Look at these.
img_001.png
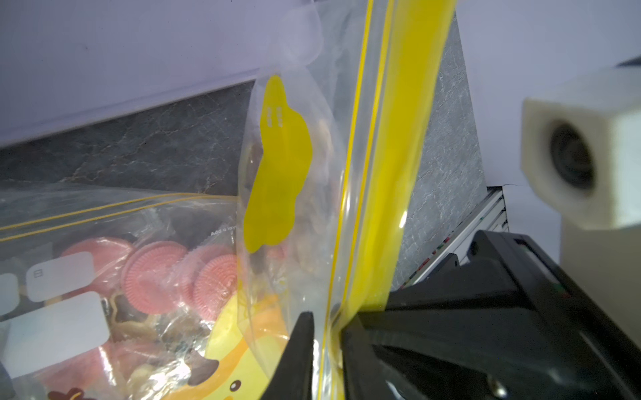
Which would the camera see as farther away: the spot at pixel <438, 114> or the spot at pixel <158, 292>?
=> The spot at pixel <438, 114>.
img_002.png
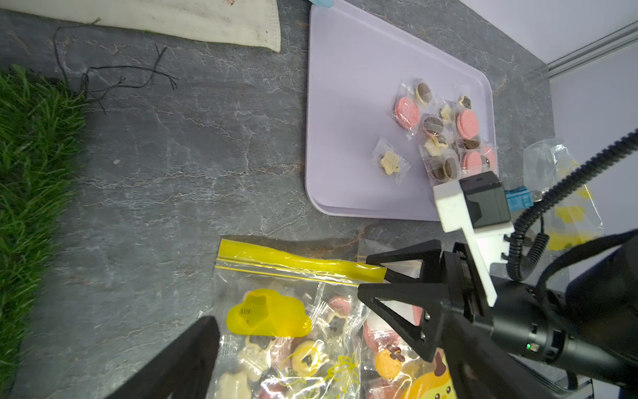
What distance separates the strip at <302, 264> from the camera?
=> About 24.6 cm.
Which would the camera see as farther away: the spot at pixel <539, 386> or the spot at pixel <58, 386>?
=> The spot at pixel <58, 386>.
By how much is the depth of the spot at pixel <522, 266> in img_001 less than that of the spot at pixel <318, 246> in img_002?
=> 19.0 cm.
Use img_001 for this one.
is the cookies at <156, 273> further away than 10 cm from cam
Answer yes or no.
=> Yes.
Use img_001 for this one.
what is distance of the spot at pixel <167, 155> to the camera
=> About 17.5 cm.
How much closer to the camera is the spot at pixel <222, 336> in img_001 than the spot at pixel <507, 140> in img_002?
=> 31.6 cm.
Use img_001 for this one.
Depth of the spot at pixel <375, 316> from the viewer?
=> About 7.9 cm.
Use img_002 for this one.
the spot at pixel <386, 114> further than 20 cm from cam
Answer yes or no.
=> Yes.
